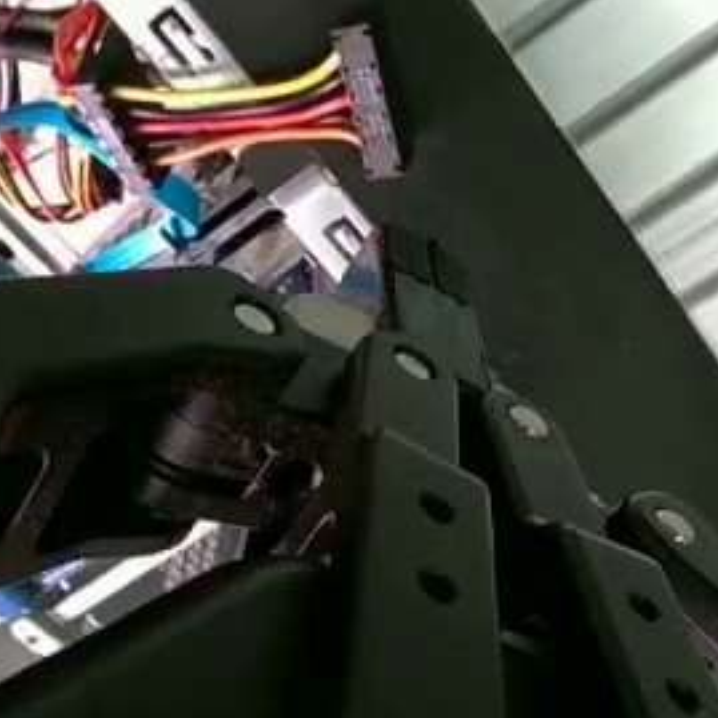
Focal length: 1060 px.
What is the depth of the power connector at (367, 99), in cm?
15.9
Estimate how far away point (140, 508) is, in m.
0.112
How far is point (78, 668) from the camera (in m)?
0.072
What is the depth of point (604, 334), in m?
0.202
